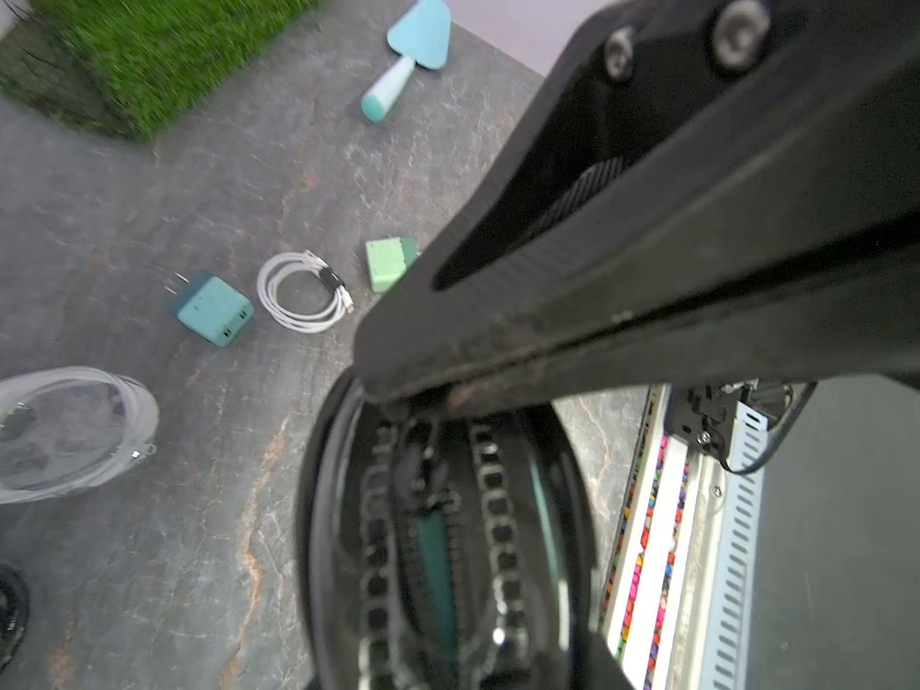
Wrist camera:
the teal adapter left/right of gripper: Left
forward end effector travel left to the teal adapter: 222 mm
